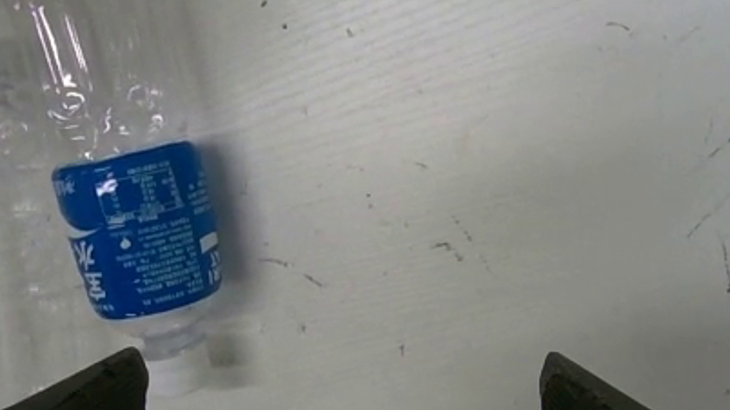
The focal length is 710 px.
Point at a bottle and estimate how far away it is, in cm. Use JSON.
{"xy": [89, 17], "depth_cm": 34.1}
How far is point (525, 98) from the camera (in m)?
0.30
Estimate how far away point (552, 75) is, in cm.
29.9
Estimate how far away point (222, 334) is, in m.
0.37
